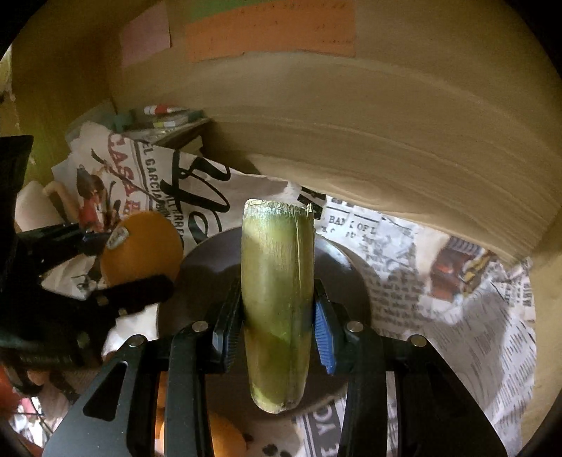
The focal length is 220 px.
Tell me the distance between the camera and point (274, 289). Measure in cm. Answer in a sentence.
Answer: The distance from the camera to point (274, 289) comes out to 9.1 centimetres.
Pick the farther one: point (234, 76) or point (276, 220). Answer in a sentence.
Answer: Of the pair point (234, 76) and point (276, 220), the one farther out is point (234, 76).
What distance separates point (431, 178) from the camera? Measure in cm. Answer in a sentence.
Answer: By my estimate, point (431, 178) is 18.4 centimetres from the camera.
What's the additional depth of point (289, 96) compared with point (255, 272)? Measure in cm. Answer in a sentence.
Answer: In this image, point (289, 96) is behind point (255, 272) by roughly 10.5 centimetres.
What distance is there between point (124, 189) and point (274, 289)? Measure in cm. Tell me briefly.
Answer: Straight-line distance, point (124, 189) to point (274, 289): 26.5 centimetres.
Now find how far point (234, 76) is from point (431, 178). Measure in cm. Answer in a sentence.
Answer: Measured in 3D, the distance from point (431, 178) to point (234, 76) is 25.0 centimetres.
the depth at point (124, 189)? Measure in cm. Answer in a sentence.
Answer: Point (124, 189) has a depth from the camera of 23.9 centimetres.
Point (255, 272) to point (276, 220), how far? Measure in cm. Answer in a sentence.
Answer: The straight-line distance between point (255, 272) and point (276, 220) is 2.5 centimetres.
